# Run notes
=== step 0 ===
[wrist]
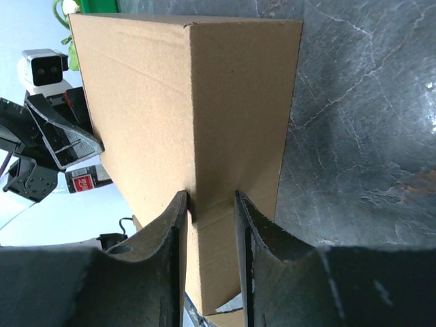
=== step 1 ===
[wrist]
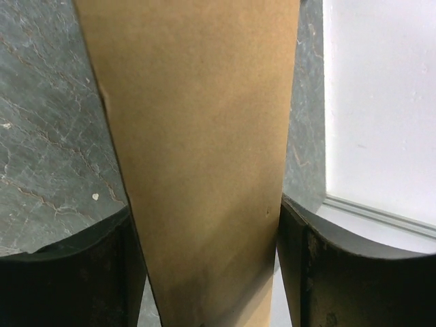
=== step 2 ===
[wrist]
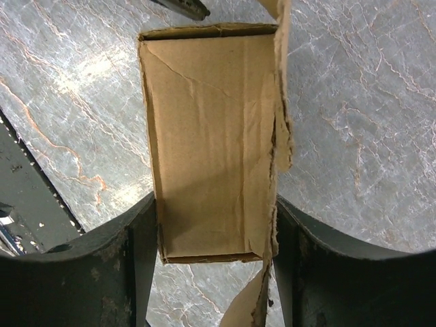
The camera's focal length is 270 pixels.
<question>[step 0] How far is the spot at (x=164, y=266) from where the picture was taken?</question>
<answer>7.1 cm.</answer>
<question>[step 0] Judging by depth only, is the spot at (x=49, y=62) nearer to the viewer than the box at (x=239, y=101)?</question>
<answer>No.</answer>
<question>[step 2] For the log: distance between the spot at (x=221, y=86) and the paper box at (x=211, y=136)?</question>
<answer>2.2 cm.</answer>
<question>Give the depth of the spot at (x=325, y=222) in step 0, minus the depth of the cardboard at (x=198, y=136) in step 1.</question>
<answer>6.5 cm.</answer>
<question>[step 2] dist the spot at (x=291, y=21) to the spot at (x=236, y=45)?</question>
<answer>11.8 cm.</answer>
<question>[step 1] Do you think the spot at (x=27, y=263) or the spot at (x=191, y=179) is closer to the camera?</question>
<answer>The spot at (x=27, y=263).</answer>
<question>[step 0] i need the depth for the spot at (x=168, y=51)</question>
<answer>11.4 cm.</answer>
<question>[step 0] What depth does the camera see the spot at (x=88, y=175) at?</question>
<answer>69.5 cm.</answer>
